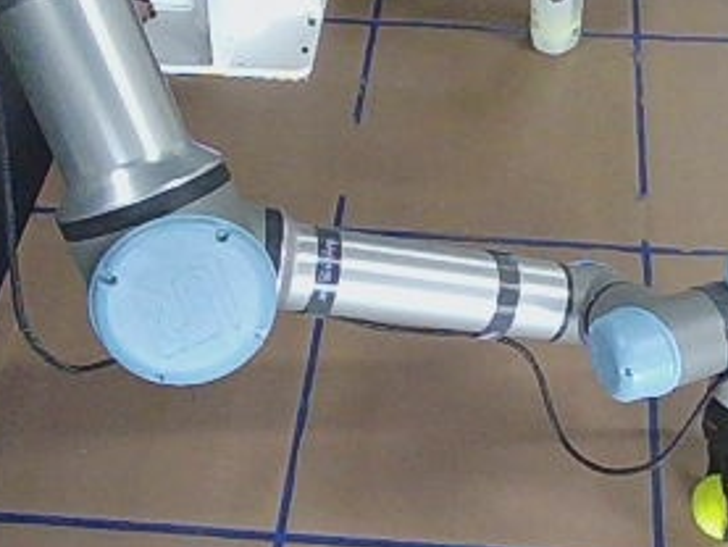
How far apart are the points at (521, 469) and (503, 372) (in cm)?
12.2
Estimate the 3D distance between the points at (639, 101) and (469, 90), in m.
0.245
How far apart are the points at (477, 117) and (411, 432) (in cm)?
49.3
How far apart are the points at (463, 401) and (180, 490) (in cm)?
32.6
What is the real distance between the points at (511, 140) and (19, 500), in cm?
75.4
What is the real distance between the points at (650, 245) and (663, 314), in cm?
46.6
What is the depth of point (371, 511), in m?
1.038
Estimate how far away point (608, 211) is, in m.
1.270
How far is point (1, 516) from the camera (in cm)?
103.5
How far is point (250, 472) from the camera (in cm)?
106.5
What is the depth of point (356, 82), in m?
1.402
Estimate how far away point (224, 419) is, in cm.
110.0
